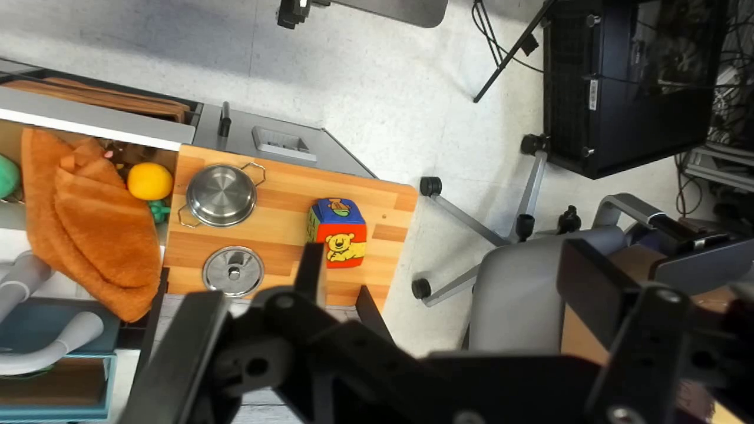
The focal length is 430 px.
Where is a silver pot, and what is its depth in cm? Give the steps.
Position in the image: (222, 195)
Edge pixels: (221, 164), (222, 226)
Size in the image = sqrt((222 - 221)^2 + (226 - 164)^2) = 62 px
Real size: about 9.1 cm
Distance = focal length * real size / size in the image = 430 * 9.1 / 62 = 63.1 cm
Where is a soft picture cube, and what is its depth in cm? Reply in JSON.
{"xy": [338, 232], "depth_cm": 62.4}
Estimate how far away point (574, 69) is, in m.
1.462
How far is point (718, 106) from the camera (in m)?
1.857
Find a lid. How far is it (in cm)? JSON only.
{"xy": [232, 271], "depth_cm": 70.9}
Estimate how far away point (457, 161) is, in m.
1.553
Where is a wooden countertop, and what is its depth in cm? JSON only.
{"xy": [282, 257], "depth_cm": 73.2}
